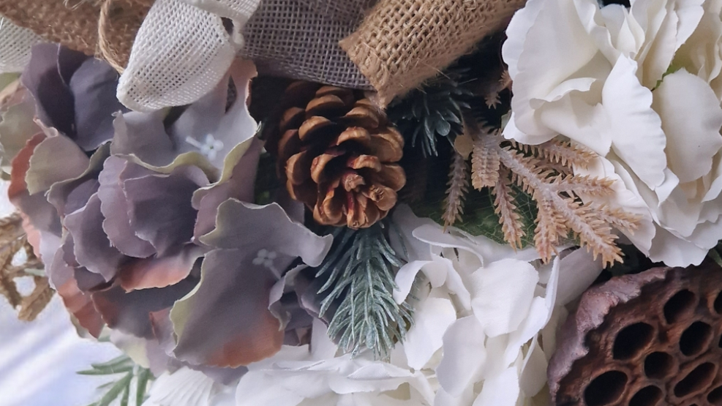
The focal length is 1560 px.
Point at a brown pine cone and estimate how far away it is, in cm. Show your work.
Location: (337, 154)
Opposite edges: (290, 83), (379, 220)
Apparent size = √((379 - 290)² + (220 - 83)²) = 163 px
True size ≈ 5.0 cm
Depth = focal length × true size / apparent size = 1560 × 5.0 / 163 = 47.9 cm
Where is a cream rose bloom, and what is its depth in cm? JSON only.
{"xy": [655, 94], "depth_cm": 45.5}
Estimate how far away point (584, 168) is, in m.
0.463
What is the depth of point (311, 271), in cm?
50.4
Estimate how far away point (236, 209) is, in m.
0.472
